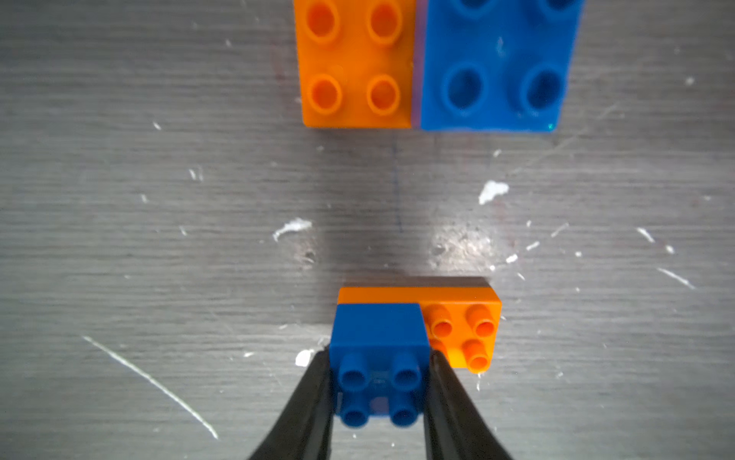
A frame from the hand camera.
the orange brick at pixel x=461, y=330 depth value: 9.4 cm
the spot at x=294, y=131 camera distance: 8.3 cm
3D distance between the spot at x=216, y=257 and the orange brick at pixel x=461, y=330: 9.5 cm
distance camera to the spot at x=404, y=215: 9.3 cm
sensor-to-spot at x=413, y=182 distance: 8.9 cm
